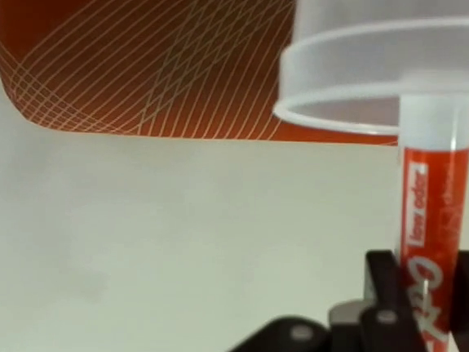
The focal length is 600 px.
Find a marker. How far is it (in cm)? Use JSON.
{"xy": [435, 202], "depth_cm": 14.6}
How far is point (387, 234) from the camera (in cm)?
102.8
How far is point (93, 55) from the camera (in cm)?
82.8
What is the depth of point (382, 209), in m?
1.021
